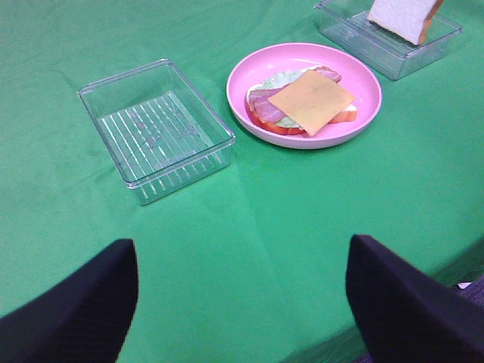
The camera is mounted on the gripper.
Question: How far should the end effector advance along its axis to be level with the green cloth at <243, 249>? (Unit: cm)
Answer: 23.4

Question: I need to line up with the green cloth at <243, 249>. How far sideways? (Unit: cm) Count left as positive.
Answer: -0.6

